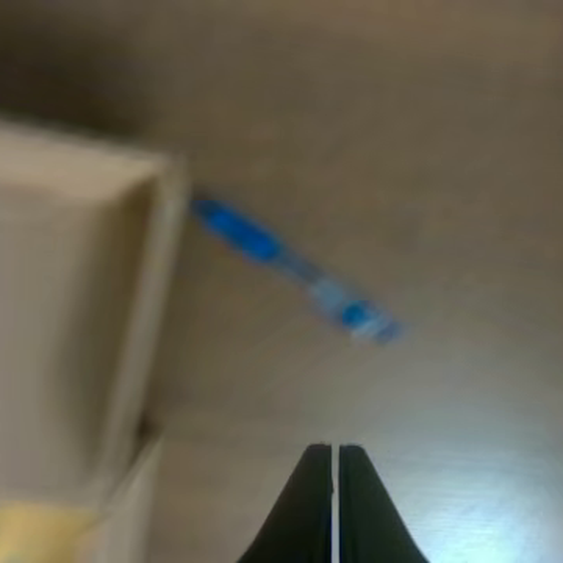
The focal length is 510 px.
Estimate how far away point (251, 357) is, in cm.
30.3
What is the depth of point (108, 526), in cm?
26.8
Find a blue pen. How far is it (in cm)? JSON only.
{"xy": [347, 307], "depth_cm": 31.0}
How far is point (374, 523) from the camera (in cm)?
6.4
